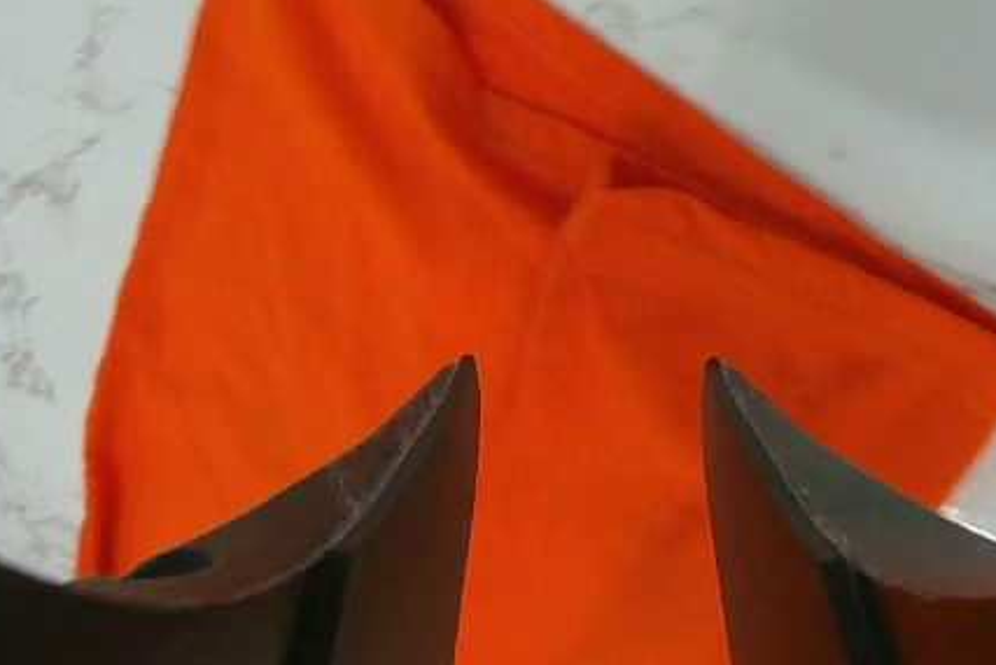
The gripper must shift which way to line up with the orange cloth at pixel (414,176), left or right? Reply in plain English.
Going by the photo, left.

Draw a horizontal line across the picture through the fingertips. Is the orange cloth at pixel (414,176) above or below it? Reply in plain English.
In the picture, the orange cloth at pixel (414,176) is above the fingertips.

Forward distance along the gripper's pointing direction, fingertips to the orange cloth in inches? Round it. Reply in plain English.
The orange cloth is 5 inches ahead.

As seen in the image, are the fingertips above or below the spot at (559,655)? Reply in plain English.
The fingertips appear above the spot at (559,655) in the image.

